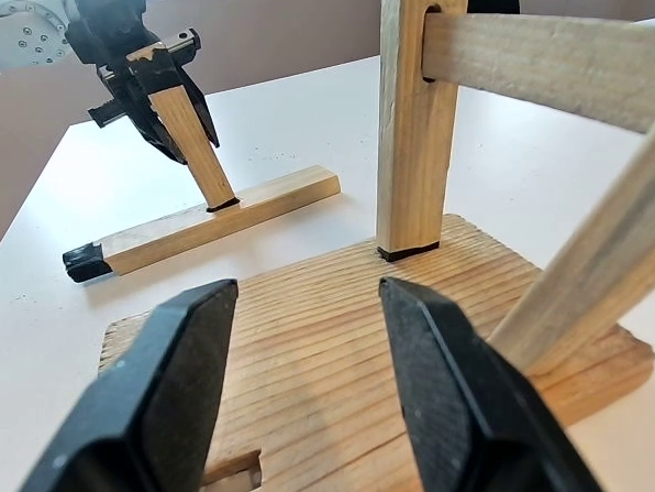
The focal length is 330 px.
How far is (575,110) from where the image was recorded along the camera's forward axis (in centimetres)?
10.3

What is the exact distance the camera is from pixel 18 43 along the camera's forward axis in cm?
27.6

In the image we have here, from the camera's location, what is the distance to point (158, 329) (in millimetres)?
68

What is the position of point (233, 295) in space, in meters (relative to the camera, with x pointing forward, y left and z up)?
(0.100, 0.028, -0.015)

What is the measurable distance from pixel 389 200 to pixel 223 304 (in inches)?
4.71

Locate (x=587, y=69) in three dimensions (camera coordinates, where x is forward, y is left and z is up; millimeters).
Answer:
(99, -74, 50)

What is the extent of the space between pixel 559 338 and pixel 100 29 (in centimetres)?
32.4

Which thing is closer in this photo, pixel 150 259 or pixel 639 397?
pixel 639 397

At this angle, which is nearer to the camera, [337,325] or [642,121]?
[642,121]

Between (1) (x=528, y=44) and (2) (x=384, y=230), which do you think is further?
(2) (x=384, y=230)

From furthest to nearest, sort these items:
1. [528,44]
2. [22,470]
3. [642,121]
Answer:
1. [22,470]
2. [528,44]
3. [642,121]

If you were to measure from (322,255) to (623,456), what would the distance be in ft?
0.54

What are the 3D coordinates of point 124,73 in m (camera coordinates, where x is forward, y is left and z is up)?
(0.256, 0.152, 0.129)

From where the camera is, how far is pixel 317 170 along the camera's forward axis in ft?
1.09

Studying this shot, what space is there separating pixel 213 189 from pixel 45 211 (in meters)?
0.25

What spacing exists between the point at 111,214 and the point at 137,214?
34 millimetres

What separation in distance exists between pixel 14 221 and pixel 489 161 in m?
0.51

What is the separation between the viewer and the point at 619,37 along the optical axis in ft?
0.30

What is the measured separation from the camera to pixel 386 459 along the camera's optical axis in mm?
113

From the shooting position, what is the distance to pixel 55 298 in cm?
25.1

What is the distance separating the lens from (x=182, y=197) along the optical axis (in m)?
0.36

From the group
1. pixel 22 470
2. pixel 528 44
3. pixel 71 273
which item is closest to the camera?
pixel 528 44

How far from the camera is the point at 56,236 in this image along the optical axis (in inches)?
13.05
